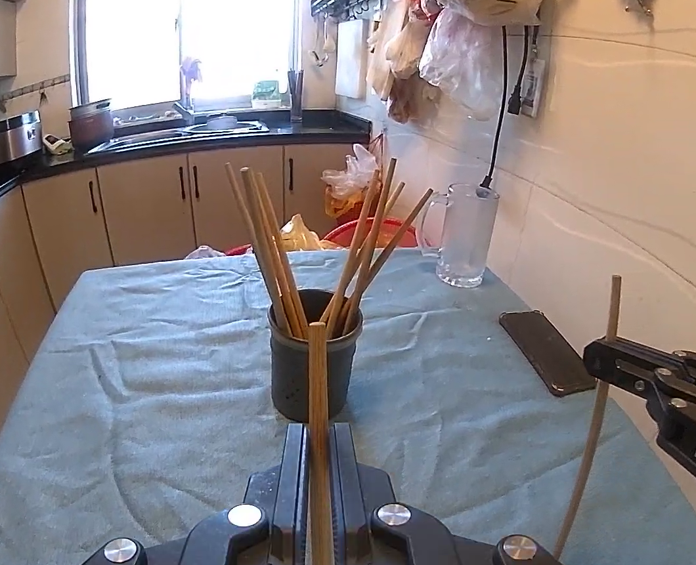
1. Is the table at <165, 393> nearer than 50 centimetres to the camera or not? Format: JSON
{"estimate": true}
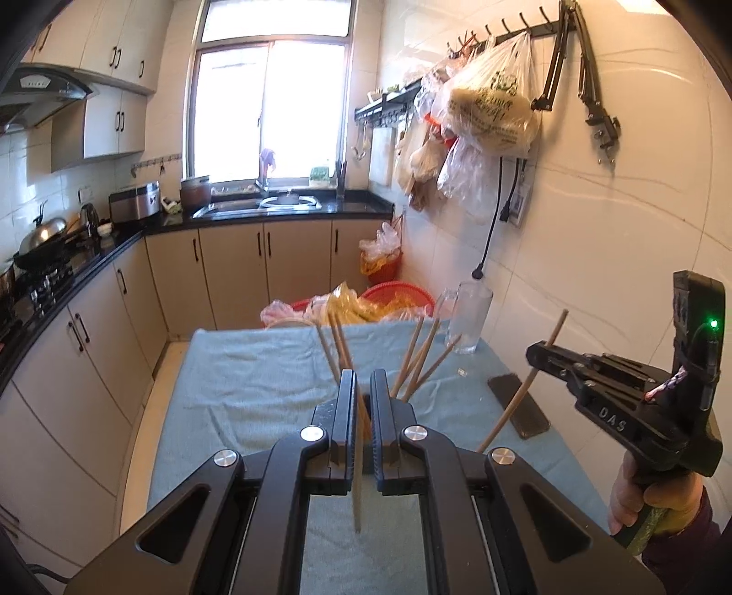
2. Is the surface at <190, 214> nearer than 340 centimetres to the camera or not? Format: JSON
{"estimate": true}
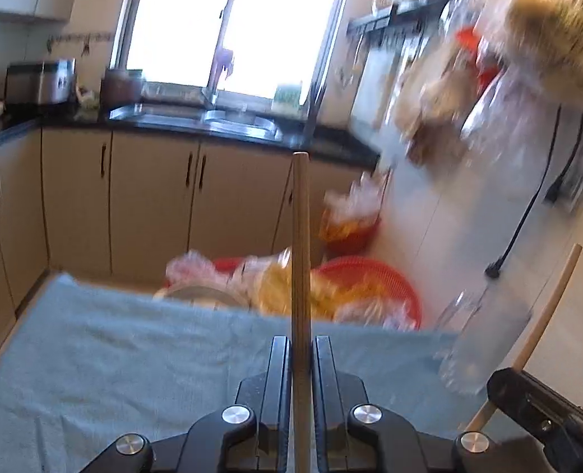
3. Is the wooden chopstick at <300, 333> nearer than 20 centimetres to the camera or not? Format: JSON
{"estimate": true}
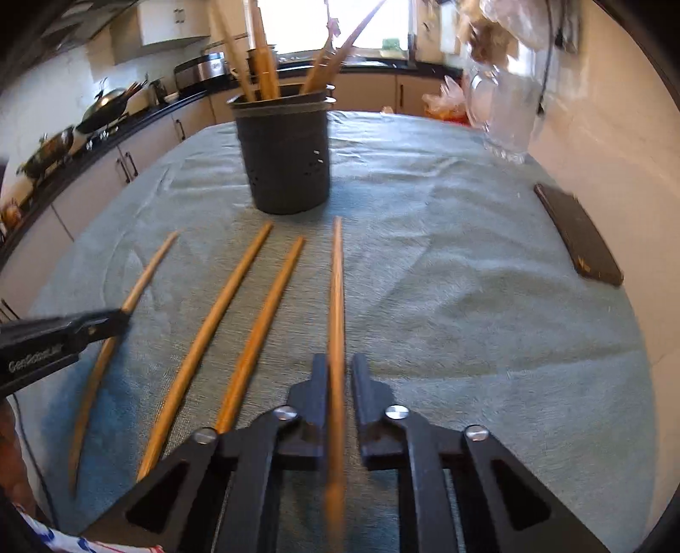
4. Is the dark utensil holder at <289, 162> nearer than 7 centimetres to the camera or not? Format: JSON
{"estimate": false}
